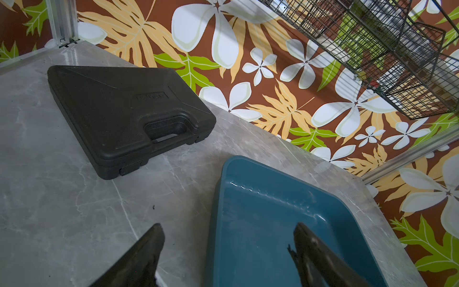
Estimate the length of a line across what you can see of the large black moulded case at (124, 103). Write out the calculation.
Real size: about 22.6 cm
Opposite edges: (71, 128), (181, 78)
Apparent size = sqrt((181 - 71)^2 + (128 - 78)^2) = 121 px
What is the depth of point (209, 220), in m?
0.28
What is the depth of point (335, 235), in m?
0.39
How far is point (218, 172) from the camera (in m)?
0.36
